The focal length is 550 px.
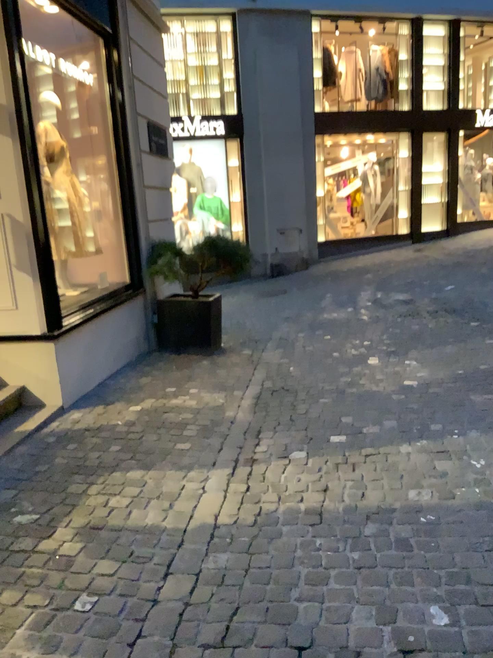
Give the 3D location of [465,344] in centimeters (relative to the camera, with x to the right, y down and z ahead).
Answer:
(198, 20, 495)

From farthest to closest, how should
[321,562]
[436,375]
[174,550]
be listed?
[436,375]
[174,550]
[321,562]

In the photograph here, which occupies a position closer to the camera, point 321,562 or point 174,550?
point 321,562

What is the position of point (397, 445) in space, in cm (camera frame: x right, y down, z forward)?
(87, 70, 311)

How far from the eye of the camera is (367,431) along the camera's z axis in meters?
3.36

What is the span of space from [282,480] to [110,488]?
0.90m

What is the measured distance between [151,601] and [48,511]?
0.87m

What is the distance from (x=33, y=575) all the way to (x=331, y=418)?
6.87 ft

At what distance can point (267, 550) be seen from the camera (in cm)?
226

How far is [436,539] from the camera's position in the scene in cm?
217

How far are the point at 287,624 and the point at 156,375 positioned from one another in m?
3.27

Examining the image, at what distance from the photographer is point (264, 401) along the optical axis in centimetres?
419

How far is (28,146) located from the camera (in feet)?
12.5

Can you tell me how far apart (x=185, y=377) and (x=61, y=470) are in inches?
73.9

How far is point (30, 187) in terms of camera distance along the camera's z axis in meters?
3.86

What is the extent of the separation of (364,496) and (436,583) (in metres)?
0.69

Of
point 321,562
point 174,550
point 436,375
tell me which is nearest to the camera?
point 321,562

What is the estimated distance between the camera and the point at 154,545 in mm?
2355

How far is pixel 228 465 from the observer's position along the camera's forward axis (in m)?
3.13

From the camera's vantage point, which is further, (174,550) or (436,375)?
(436,375)

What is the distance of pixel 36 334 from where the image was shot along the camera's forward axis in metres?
4.05

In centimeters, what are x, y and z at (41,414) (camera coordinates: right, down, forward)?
(-148, 67, 397)
